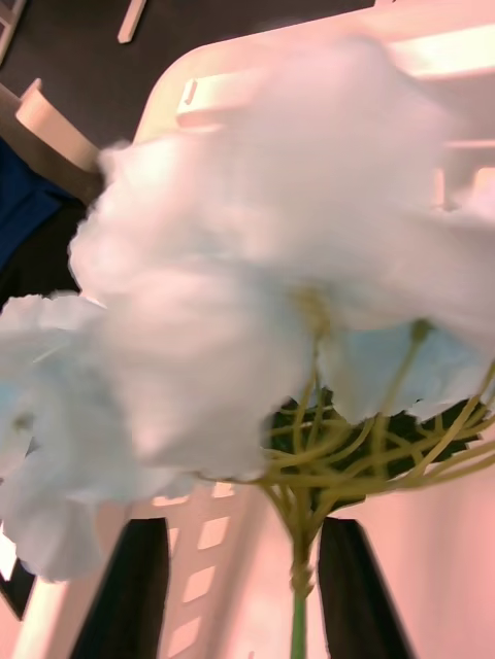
From where the camera is, is the point at (x=155, y=120) the more distant one compared to the point at (x=141, y=55)? Answer yes or no.
no

What is the Euclidean distance between the point at (x=185, y=36) and the point at (x=218, y=614), in cm?
211.5 centimetres

How far back from the lens is the point at (x=218, y=614), in cm?
20.9 centimetres

